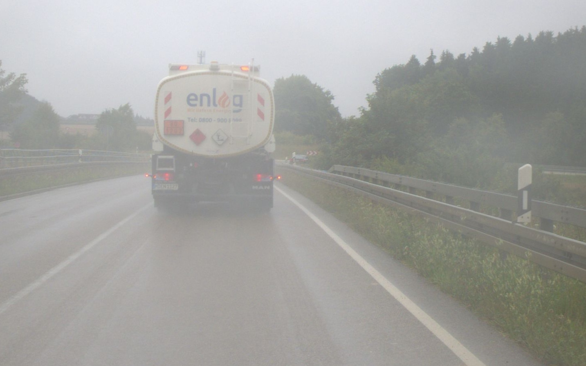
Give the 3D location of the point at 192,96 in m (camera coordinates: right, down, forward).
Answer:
(-1.96, -1.67, 27.30)

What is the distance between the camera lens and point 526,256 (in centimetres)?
1302

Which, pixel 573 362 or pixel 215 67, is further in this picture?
pixel 215 67

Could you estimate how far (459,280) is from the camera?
14.4 metres

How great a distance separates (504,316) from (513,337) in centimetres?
90

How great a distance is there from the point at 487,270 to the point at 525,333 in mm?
3070

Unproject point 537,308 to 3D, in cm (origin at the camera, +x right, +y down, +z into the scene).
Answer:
(180, 92, 1041)

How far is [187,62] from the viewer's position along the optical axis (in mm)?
27280

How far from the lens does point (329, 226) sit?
27.4 m

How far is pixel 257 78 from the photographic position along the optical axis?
27.3m

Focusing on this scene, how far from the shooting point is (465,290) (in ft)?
44.1

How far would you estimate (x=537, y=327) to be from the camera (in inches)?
410

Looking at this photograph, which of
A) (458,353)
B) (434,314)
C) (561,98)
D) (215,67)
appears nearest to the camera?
(458,353)

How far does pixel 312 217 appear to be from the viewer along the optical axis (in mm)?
27416

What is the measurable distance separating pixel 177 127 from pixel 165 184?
3.86 ft

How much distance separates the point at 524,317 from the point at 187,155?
1670 centimetres

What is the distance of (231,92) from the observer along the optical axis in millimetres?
27274

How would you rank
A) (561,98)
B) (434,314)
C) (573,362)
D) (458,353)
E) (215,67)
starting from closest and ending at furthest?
(573,362)
(458,353)
(434,314)
(561,98)
(215,67)

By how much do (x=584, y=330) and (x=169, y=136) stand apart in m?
17.7

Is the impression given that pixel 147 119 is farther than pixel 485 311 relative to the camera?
Yes

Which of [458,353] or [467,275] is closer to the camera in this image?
[458,353]

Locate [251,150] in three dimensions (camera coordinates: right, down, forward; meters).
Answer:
(-0.81, -0.63, 27.48)

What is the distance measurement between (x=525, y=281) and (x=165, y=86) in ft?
51.1
